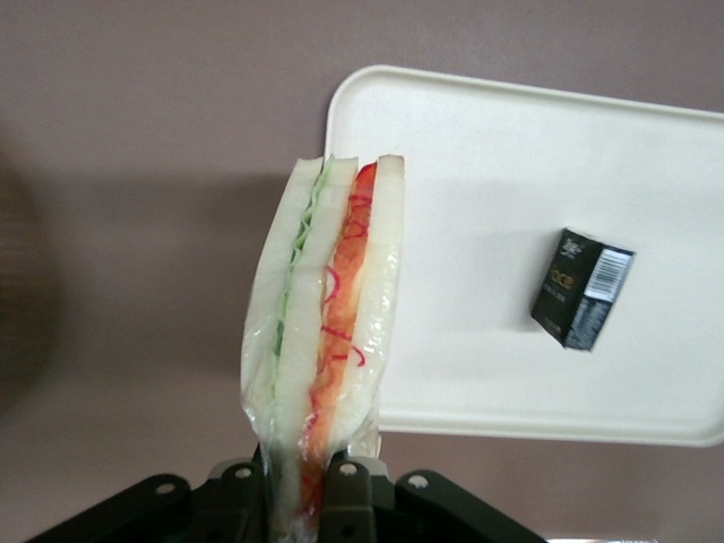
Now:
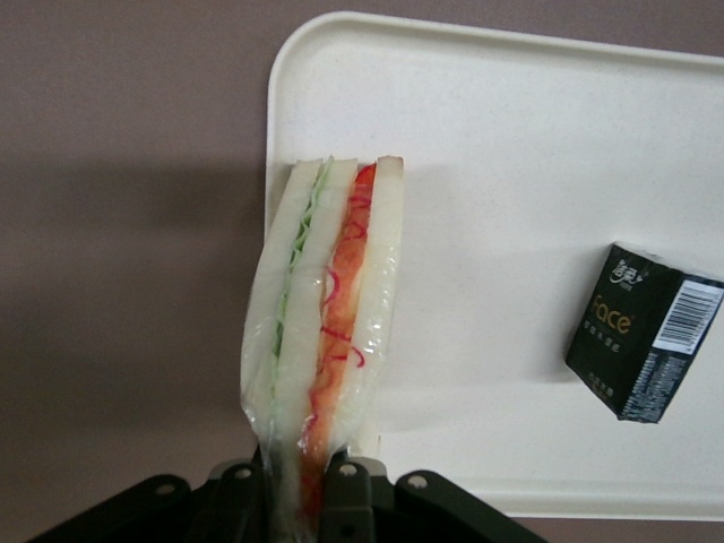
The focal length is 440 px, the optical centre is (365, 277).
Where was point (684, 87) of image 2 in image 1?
[612, 120]
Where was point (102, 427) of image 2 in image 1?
[188, 358]
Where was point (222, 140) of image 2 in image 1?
[291, 149]
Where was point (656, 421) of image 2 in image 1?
[589, 348]
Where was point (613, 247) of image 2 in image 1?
[565, 230]
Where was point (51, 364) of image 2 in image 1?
[156, 308]
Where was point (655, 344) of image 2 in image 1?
[586, 293]
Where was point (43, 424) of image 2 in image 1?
[145, 354]
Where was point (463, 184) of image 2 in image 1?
[458, 183]
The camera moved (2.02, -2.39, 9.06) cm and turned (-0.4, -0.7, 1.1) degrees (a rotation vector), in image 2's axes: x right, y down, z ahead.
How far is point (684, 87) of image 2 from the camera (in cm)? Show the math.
In image 1: (612, 120)
Lens distortion: small
Corrected for the turn = (612, 120) rotated by (0.4, 0.7, -1.1) degrees = (617, 111)
Disparity in x = 617 − 684 = -67 px
Pixels from centre = 617 − 365 = 252 px
Depth = (focal length × move right − pixels from centre × move ahead) / disparity = (440 × 2.02 − 252 × 9.06) / (-67) = (888.8 − 2283.12) / (-67) = -1394.32 / (-67) = 20.8 cm
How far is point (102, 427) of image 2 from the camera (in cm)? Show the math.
In image 1: (188, 358)
Lens distortion: small
Corrected for the turn = (188, 358) rotated by (0.4, 0.7, -1.1) degrees = (196, 358)
Disparity in x = 196 − 102 = 94 px
Pixels from centre = 196 − 365 = -169 px
Depth = (focal length × move right − pixels from centre × move ahead) / disparity = (440 × 2.02 − (-169) × 9.06) / 94 = (888.8 − (-1531.14)) / 94 = 2419.94 / 94 = 25.7 cm
